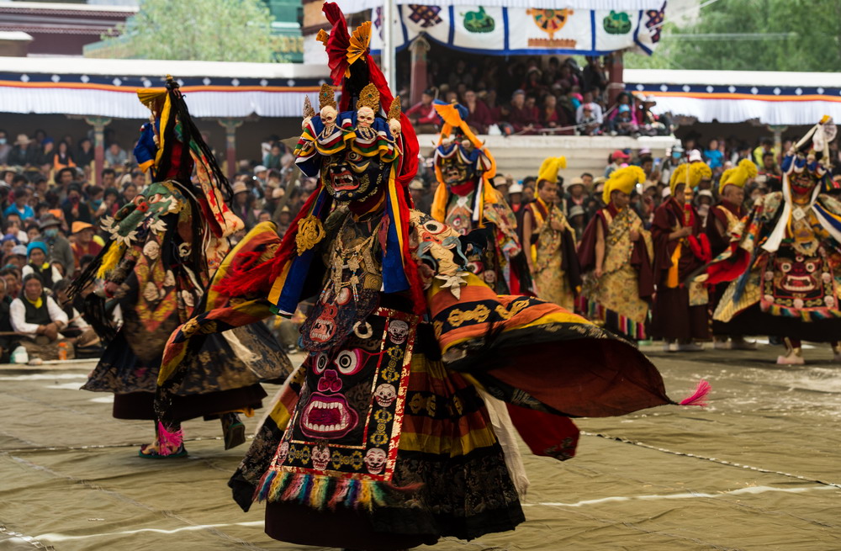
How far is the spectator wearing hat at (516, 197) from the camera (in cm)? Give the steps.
Edge pixels: (514, 182), (516, 213)
True span ≈ 36.8 cm
Apparent span = √((516 − 514)² + (213 − 182)²) = 31 px
Focal length ≈ 1250 px
Distance from the camera = focal length × true span ÷ apparent span = 1250 × 36.8 ÷ 31 = 1483.9 cm
